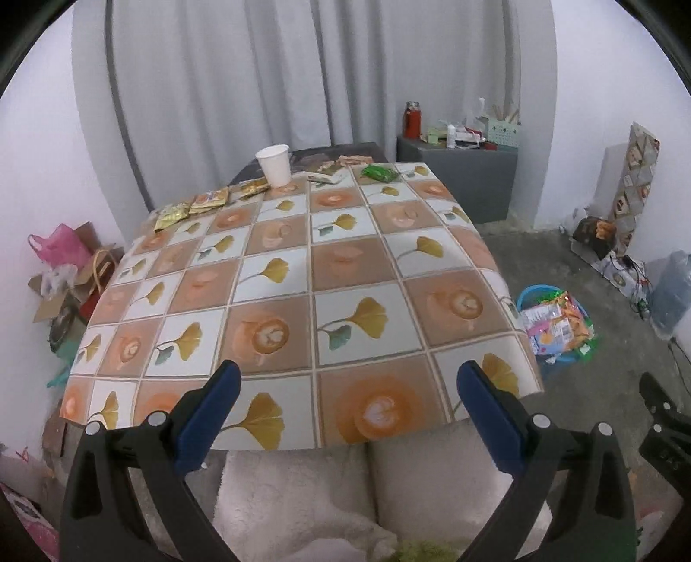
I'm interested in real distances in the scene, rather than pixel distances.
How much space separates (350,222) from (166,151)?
116.8 cm

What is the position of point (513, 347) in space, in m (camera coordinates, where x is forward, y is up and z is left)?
(0.222, -0.054, -0.167)

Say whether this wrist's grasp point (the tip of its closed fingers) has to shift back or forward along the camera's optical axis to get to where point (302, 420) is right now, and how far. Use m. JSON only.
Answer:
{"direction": "forward", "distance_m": 0.066}

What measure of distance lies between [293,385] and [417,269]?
7.78 inches

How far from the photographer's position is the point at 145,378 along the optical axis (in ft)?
0.746

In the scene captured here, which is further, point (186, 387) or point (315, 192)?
point (315, 192)

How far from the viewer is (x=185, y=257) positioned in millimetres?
392

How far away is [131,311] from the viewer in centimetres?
30.7

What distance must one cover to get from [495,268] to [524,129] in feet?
4.214

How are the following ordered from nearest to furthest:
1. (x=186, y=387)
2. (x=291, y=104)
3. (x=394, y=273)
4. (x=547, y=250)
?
(x=186, y=387), (x=394, y=273), (x=291, y=104), (x=547, y=250)

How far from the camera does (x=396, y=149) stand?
1188 millimetres

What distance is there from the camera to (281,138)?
1.067 meters

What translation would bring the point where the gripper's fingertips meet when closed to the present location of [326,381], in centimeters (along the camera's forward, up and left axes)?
(9.0, -4.1, 1.6)

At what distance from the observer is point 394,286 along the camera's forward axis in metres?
0.297

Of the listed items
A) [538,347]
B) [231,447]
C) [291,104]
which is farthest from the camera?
[291,104]

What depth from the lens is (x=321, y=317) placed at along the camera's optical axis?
0.900 feet

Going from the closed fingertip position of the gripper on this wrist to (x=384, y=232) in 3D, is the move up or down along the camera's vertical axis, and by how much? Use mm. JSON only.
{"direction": "up", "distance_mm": 125}

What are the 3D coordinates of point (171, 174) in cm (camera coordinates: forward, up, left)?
(102.1, 59.4, 86.8)

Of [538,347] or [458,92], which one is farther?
[458,92]

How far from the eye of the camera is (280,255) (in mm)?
363

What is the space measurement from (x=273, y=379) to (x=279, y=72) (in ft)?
4.000

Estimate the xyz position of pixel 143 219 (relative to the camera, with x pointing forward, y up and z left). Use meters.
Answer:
(1.053, 0.387, 1.053)

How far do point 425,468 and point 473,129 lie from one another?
56.88 inches

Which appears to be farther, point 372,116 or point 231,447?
point 372,116

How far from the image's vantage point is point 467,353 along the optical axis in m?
0.223

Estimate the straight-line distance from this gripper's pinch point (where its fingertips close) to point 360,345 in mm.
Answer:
116

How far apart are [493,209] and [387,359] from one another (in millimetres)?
1313
